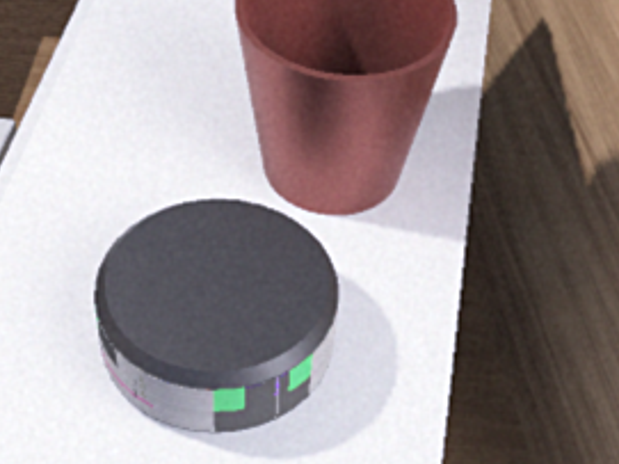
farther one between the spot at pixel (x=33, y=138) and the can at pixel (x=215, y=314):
the spot at pixel (x=33, y=138)
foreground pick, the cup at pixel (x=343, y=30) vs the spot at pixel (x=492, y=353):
the cup at pixel (x=343, y=30)
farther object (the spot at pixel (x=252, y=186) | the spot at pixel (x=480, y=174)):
the spot at pixel (x=480, y=174)
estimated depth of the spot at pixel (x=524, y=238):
72 cm
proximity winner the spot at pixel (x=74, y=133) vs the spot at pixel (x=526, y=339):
the spot at pixel (x=74, y=133)
